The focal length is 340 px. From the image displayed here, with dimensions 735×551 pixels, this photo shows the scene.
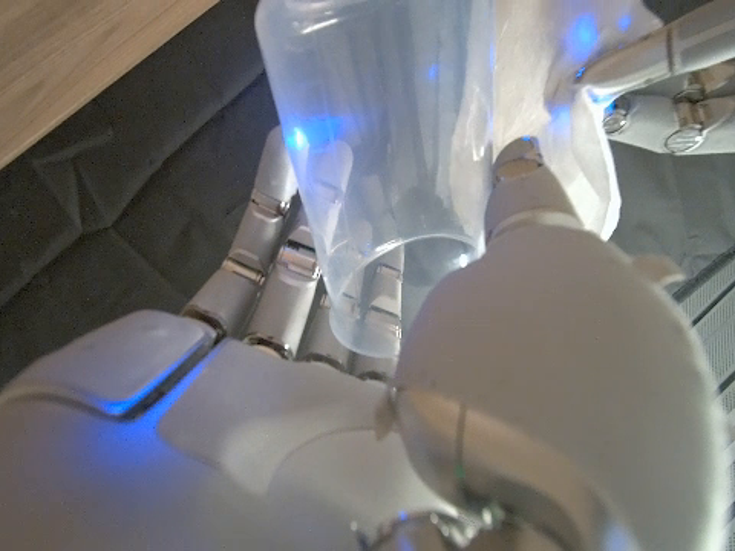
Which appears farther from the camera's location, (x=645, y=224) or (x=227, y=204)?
(x=645, y=224)

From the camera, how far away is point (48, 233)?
39.1 centimetres

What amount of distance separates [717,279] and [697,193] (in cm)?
17.8

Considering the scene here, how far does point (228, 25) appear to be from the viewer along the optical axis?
40.1 centimetres

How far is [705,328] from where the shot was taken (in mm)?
745

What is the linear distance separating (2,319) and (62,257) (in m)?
0.103

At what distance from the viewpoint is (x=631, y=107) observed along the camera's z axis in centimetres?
16.8

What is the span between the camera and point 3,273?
0.387 m

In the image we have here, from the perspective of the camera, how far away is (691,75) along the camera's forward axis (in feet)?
0.536

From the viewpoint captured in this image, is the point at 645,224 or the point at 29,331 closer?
the point at 29,331

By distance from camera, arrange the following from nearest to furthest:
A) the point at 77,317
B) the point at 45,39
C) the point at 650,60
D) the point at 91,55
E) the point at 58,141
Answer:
the point at 650,60 → the point at 45,39 → the point at 91,55 → the point at 58,141 → the point at 77,317

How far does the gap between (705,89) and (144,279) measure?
0.528 m

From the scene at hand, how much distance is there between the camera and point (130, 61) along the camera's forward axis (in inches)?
14.25

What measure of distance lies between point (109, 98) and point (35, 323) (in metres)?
0.277

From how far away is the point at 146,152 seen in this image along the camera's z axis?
402 millimetres

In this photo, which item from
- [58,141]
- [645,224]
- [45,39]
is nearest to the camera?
[45,39]

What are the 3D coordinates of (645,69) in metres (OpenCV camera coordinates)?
(0.112, -0.077, 0.148)

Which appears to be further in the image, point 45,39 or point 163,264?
point 163,264

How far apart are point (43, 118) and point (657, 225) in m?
0.926

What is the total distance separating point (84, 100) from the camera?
358mm

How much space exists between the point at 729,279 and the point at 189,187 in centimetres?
100.5

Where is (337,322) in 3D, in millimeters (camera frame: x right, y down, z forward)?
(-11, 15, 118)

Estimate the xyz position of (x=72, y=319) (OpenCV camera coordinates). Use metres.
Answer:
(-0.384, 0.053, 0.420)
